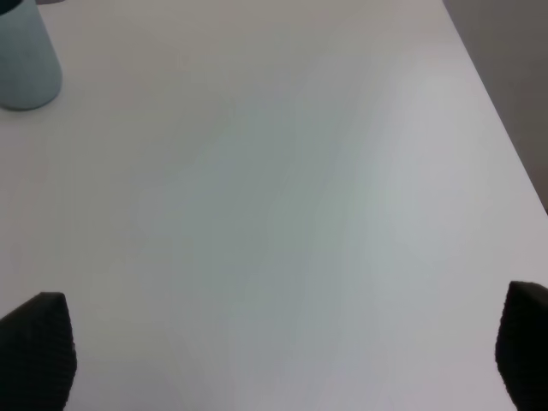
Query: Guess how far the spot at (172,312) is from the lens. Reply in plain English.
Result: From the viewpoint of this photo, the spot at (172,312) is 0.374 m away.
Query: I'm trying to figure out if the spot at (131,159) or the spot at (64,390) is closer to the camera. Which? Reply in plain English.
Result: In the depth comparison of the spot at (131,159) and the spot at (64,390), the closer one is the spot at (64,390).
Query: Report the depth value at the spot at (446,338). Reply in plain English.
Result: The range from the camera to the spot at (446,338) is 0.377 m.
